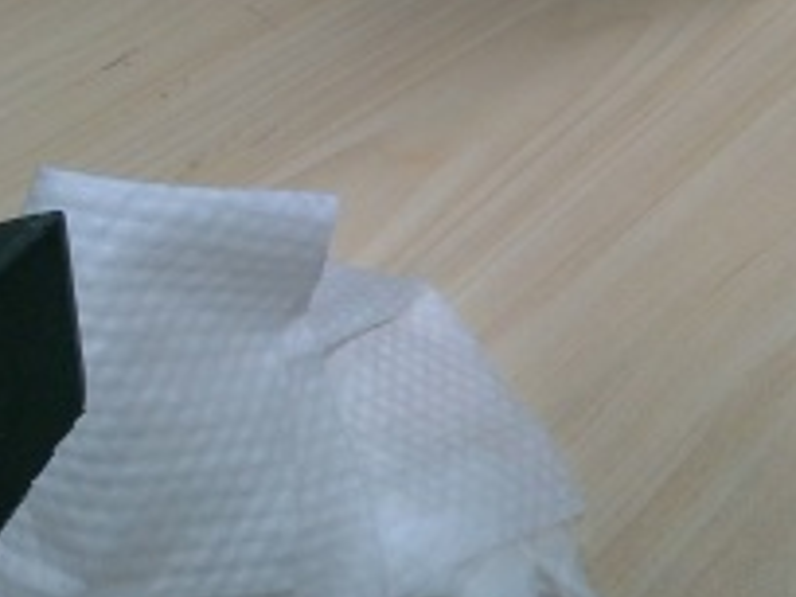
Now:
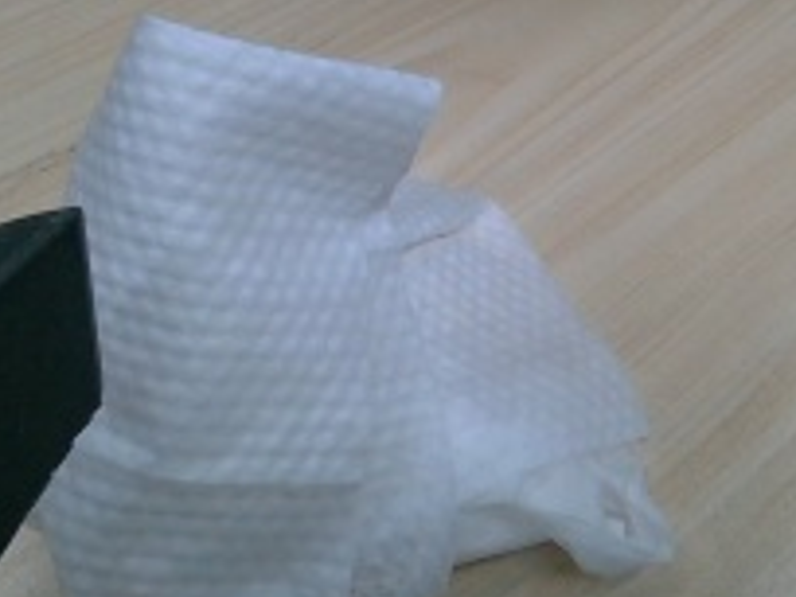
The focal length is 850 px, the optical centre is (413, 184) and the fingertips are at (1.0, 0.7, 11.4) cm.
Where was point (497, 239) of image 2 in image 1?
[432, 324]
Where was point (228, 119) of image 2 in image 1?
[128, 256]
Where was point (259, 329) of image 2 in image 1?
[178, 451]
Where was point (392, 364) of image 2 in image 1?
[320, 467]
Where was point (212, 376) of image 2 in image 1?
[135, 502]
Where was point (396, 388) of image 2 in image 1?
[325, 490]
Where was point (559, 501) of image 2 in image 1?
[492, 590]
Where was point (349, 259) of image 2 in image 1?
[267, 370]
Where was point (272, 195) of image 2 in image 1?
[182, 321]
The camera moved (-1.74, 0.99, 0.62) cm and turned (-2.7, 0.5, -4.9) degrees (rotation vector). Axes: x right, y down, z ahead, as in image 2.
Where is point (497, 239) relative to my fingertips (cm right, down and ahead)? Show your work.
Match in image 1: (432, 324)
Lens distortion: small
With the camera's turn undone = (432, 324) rotated by (2.7, -0.5, 4.9) degrees = (414, 284)
Disparity in x = 414 − 497 = -83 px
Pixels from centre = 414 − 413 = 1 px
Depth = (focal length × move right − pixels from centre × move ahead) / disparity = (850 × (-1.74) − 1 × 0.62) / (-83) = (-1479 − 0.62) / (-83) = -1479.62 / (-83) = 17.8 cm
Right of the camera = (x − centre x) × depth / focal length = (497 − 413) × 17.8 / 850 = 1.8 cm
Down from the camera = (y − centre y) × depth / focal length = (239 − 184) × 17.8 / 850 = 1.2 cm
Offset = (right, down, depth) − fingertips = (1.8, 1.2, 17.8) − (1.0, 0.7, 11.4) = (0.8, 0.5, 6.4) cm
Would closing now pinch that exact spot? no
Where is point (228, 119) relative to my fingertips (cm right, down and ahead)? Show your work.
Match in image 1: (128, 256)
Lens distortion: small
With the camera's turn undone = (128, 256) rotated by (2.7, -0.5, 4.9) degrees = (117, 191)
Disparity in x = 117 − 228 = -111 px
Pixels from centre = 117 − 413 = -296 px
Depth = (focal length × move right − pixels from centre × move ahead) / disparity = (850 × (-1.74) − (-296) × 0.62) / (-111) = (-1479 − (-183.52)) / (-111) = -1295.48 / (-111) = 11.7 cm
Right of the camera = (x − centre x) × depth / focal length = (228 − 413) × 11.7 / 850 = -2.5 cm
Down from the camera = (y − centre y) × depth / focal length = (119 − 184) × 11.7 / 850 = -0.9 cm
Offset = (right, down, depth) − fingertips = (-2.5, -0.9, 11.7) − (1.0, 0.7, 11.4) = (-3.5, -1.6, 0.3) cm
Would closing now pinch that exact spot? maybe
